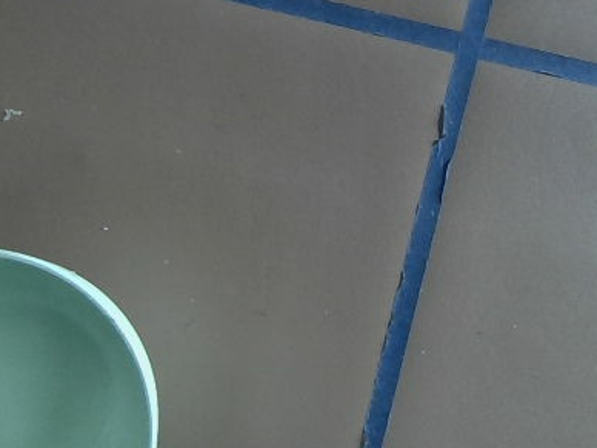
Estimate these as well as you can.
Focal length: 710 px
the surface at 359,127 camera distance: 313mm.
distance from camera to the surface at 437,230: 314mm.
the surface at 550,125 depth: 310mm.
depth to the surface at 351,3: 310mm.
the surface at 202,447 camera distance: 324mm.
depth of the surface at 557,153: 310mm.
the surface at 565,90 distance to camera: 309mm.
